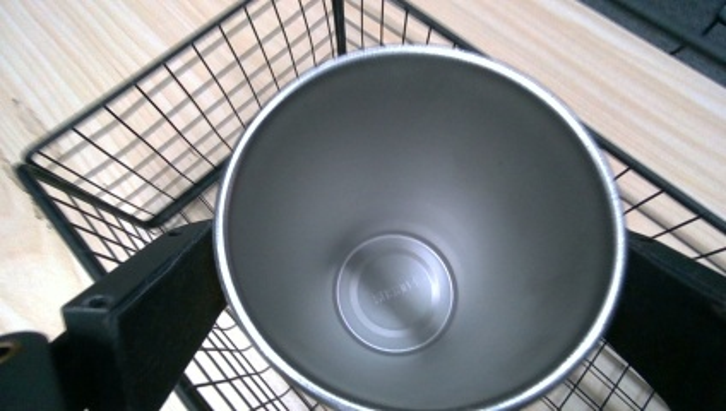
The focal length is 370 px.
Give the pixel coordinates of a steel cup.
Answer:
[420,223]

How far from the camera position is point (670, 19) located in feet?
3.469

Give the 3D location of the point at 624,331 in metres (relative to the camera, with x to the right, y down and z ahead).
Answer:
(0.055, 0.026, 0.078)

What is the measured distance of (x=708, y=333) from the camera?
0.196 feet

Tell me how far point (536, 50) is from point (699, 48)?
1186 mm

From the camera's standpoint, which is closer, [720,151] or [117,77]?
[720,151]

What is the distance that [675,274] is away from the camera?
0.215ft

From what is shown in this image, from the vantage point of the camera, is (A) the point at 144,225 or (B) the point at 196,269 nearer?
(B) the point at 196,269

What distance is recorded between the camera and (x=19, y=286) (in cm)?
18.6

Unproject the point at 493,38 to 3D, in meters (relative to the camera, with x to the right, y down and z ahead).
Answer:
(0.085, -0.108, 0.241)

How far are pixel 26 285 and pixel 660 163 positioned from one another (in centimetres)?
34.3

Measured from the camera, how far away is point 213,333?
17.7cm

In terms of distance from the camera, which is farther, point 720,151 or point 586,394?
point 720,151

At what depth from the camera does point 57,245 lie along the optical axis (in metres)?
0.194

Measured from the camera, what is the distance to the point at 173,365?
70 millimetres

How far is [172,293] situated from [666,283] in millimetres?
90

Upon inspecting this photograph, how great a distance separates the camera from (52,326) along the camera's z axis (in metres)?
0.179
